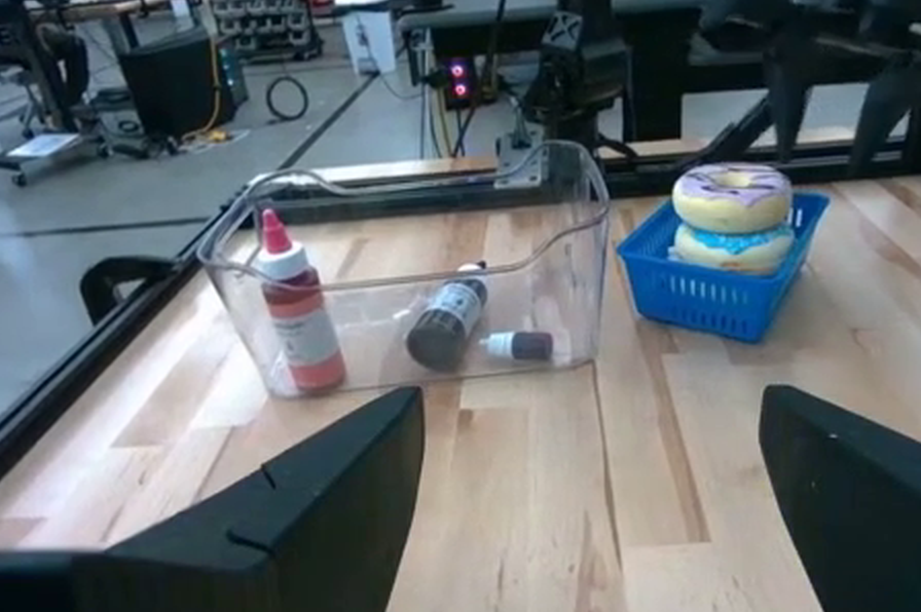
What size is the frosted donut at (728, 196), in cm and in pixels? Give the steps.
True span ≈ 7.8 cm
Edges: (673, 199), (790, 199)
Span in the image = 790 - 673 = 117 px
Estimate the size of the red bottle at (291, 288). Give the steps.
True span ≈ 12.1 cm
Edges: (267, 210), (323, 390)
Span in the image = √((323 - 267)² + (390 - 210)²) = 189 px
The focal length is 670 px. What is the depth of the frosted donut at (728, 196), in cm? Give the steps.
Distance = focal length · true span / span in the image = 670 · 7.8 / 117 = 44.7 cm
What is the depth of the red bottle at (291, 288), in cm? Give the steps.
Distance = focal length · true span / span in the image = 670 · 12.1 / 189 = 42.9 cm
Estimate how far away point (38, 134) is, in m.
3.91
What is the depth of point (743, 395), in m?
0.41
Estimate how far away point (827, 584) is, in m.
0.09
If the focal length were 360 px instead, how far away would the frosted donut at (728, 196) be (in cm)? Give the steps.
Distance = focal length · true span / span in the image = 360 · 7.8 / 117 = 24.0 cm
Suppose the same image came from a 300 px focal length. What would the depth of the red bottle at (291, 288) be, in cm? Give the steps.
Distance = focal length · true span / span in the image = 300 · 12.1 / 189 = 19.2 cm
